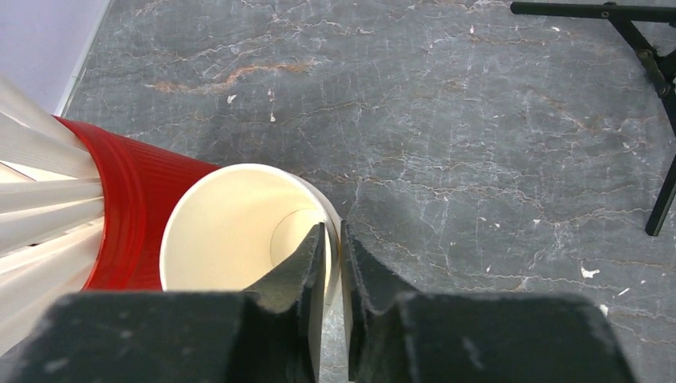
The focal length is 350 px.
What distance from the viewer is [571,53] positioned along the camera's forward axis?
0.828 ft

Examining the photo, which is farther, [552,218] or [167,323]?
[552,218]

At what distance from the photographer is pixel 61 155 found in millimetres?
130

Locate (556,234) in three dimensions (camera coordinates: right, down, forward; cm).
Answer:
(15.4, 2.9, 24.0)

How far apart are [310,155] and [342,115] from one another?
4.3 cm

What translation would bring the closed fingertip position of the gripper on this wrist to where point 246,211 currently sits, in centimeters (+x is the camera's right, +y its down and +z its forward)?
(-5.0, -0.6, 4.9)

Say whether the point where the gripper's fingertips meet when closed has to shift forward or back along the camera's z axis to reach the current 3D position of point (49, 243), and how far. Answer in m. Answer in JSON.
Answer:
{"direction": "back", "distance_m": 0.022}

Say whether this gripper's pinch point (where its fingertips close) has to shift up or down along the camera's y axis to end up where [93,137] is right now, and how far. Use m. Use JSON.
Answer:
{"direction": "up", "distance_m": 0.043}

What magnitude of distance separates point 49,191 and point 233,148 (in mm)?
194

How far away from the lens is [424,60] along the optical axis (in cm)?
27.8

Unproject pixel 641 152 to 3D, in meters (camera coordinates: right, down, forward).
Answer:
(0.209, -0.028, 0.234)

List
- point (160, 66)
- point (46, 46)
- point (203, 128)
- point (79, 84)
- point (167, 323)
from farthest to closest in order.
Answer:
point (46, 46) > point (79, 84) > point (160, 66) > point (203, 128) > point (167, 323)

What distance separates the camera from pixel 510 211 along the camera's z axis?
9.81 inches

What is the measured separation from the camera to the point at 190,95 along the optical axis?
32.9cm

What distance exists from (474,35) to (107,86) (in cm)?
35.9

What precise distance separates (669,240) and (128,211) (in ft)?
1.056

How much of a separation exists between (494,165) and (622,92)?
0.099 m

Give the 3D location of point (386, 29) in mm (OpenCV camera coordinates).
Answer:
(42, -137, 289)

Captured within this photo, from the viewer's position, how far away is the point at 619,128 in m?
0.239

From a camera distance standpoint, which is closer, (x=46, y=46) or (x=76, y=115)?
(x=76, y=115)

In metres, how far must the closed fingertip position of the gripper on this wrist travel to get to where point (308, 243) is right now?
0.033

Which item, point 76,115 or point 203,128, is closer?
point 203,128

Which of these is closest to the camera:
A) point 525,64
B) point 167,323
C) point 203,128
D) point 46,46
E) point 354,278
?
point 167,323

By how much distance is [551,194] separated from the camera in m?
0.244

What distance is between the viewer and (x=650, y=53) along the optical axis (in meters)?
0.223

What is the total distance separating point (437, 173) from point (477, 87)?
7.4 cm

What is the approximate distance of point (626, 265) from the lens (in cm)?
22.8
